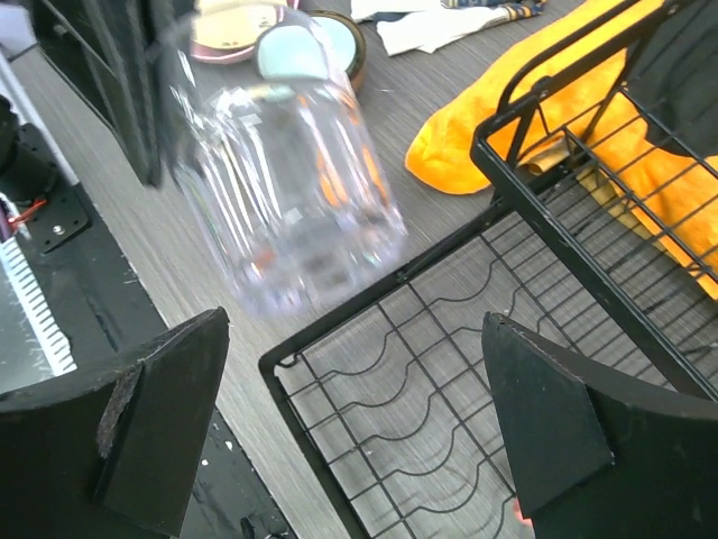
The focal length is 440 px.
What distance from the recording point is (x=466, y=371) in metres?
0.413

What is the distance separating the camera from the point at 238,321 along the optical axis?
1.552 ft

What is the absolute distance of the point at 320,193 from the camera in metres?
0.139

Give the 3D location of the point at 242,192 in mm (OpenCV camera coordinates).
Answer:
(-38, -24, 140)

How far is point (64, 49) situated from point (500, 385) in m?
0.204

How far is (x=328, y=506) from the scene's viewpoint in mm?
404

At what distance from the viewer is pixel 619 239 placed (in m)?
0.439

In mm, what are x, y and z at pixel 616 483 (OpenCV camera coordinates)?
(41, 35, 70)

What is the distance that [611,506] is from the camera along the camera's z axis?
0.072 metres

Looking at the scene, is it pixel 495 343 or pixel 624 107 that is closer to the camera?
pixel 495 343

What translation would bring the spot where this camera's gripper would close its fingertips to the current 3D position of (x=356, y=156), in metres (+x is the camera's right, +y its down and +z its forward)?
(0.001, -0.057, 0.005)

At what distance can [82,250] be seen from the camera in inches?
20.55

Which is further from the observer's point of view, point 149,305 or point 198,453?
point 149,305

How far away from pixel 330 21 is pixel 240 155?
1.463 ft

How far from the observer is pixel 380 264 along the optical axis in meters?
0.150

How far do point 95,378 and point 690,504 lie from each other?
0.100m

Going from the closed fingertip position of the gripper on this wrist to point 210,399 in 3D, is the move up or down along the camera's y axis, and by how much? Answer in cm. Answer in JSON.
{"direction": "down", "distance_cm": 2.2}

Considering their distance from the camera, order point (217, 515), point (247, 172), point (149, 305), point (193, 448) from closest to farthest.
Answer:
1. point (193, 448)
2. point (247, 172)
3. point (217, 515)
4. point (149, 305)

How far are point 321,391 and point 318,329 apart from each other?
64mm

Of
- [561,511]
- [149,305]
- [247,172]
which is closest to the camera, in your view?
[561,511]

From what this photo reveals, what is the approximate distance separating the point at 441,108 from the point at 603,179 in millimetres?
191

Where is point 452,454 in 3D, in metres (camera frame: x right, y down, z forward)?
(0.082, 0.165, 0.391)

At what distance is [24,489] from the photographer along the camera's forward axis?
0.207 feet

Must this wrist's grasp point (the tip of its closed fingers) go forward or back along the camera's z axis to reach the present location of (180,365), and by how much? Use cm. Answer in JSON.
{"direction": "back", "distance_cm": 3.8}

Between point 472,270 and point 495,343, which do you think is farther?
point 472,270

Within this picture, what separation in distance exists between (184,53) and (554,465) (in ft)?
0.547

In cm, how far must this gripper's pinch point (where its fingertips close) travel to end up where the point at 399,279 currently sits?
26.7
